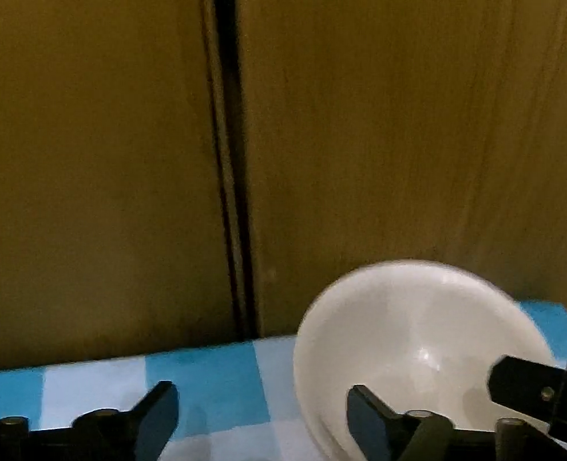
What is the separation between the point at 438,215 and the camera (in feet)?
0.60

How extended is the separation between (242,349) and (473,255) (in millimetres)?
128

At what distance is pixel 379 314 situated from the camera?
0.610 feet

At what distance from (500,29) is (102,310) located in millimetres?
205

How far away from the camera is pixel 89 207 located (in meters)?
0.15

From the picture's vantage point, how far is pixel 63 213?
0.15 m

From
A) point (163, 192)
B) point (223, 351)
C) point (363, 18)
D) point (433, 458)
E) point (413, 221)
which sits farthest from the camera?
point (223, 351)

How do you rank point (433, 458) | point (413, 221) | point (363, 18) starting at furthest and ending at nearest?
point (413, 221), point (363, 18), point (433, 458)

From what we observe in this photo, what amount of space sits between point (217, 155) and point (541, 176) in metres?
0.15

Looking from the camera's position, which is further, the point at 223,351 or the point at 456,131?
the point at 223,351

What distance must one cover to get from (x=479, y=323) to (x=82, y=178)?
18.0cm

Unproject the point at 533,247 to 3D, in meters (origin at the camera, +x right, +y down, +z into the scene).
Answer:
(0.140, 0.005, 0.213)

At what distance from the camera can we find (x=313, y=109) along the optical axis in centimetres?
14.3

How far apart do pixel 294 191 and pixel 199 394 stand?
10.5 cm

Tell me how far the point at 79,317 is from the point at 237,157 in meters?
0.11

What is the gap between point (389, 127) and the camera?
0.15 meters

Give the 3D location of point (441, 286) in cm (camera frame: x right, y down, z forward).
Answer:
(7.4, 2.4, 19.0)

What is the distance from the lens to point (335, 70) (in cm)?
13.5

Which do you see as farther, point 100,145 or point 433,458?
point 100,145

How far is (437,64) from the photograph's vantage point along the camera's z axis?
0.14 meters

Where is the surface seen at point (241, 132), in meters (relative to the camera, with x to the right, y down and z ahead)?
(-0.014, -0.035, 0.148)

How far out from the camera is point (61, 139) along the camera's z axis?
0.434 ft

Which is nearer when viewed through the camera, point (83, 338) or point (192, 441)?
point (192, 441)
